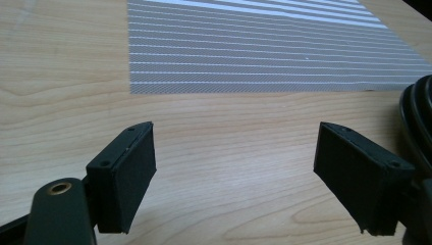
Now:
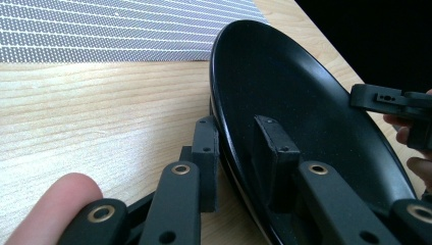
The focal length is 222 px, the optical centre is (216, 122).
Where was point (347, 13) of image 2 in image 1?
out of view
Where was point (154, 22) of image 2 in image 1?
[330, 62]
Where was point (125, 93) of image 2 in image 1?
[329, 113]
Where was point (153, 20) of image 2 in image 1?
[329, 61]
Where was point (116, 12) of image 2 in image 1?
[307, 57]
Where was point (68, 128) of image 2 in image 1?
[307, 132]
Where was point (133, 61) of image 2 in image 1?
[327, 91]
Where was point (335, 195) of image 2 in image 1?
on the gripper
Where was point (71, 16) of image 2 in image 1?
[285, 62]
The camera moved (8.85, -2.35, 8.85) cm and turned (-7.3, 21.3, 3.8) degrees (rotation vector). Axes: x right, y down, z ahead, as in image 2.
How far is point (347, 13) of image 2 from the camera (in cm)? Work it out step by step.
In image 1: out of view, so can't triangulate
Depth ≈ 102.6 cm
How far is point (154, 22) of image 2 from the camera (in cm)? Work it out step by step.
In image 1: (330, 62)
Lens distortion: small
With the camera's turn undone = (330, 62) rotated by (7.3, -21.3, -3.8) degrees = (237, 34)
Parallax in x = 237 - 154 = 83 px
Pixels from centre = 237 - 216 = 21 px
Depth = (focal length · move right - pixels from centre · move ahead) / parallax = (222 · 8.85 - 21 · 8.85) / 83 = (1964.7 - 185.85) / 83 = 1778.85 / 83 = 21.4 cm
